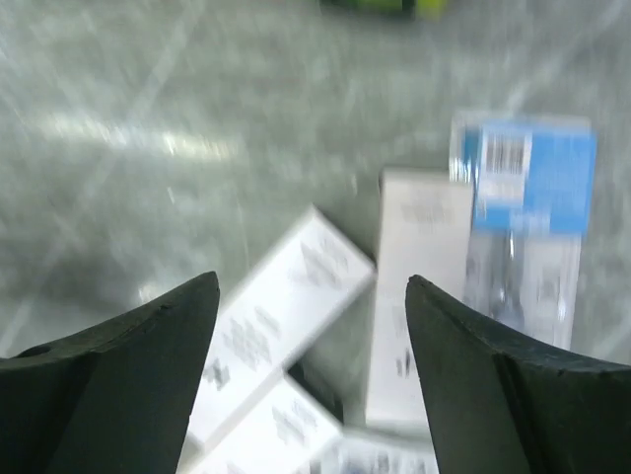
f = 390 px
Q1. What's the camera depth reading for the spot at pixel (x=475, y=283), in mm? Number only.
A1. 285

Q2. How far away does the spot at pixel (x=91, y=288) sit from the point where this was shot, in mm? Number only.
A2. 276

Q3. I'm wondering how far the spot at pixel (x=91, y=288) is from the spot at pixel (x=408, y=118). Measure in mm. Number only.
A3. 258

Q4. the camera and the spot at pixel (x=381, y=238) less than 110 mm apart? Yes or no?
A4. No.

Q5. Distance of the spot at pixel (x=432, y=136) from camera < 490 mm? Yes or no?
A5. Yes.

